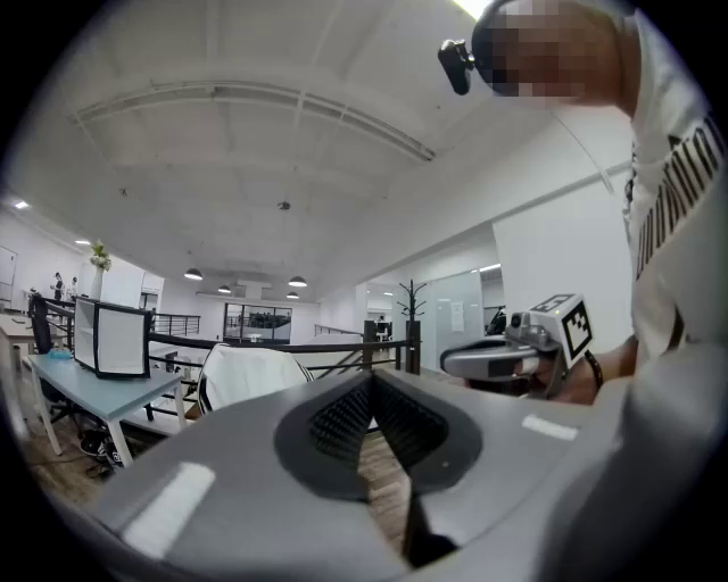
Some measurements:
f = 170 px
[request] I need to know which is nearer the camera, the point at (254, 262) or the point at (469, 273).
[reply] The point at (469, 273).
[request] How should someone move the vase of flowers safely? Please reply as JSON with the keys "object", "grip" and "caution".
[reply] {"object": "vase of flowers", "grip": "hold the body of the vase gently but firmly, below the flowers", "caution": "keep it upright and move slowly so it does not tip or damage the flowers"}
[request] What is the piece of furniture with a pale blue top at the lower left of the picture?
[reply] It is a table with white legs.
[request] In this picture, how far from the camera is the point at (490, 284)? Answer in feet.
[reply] 14.6 ft.
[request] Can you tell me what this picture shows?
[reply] It is a fisheye view from a gripper in a bright, white-walled indoor space, with a person on the right holding a device that bears a black-and-white marker, and tables, railings and hanging lamps in the background.
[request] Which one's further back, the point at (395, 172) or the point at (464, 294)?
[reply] The point at (464, 294).
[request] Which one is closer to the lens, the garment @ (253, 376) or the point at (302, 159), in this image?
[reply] The garment @ (253, 376).
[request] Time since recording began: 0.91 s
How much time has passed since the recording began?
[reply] 0.91 s have passed since the recording began.
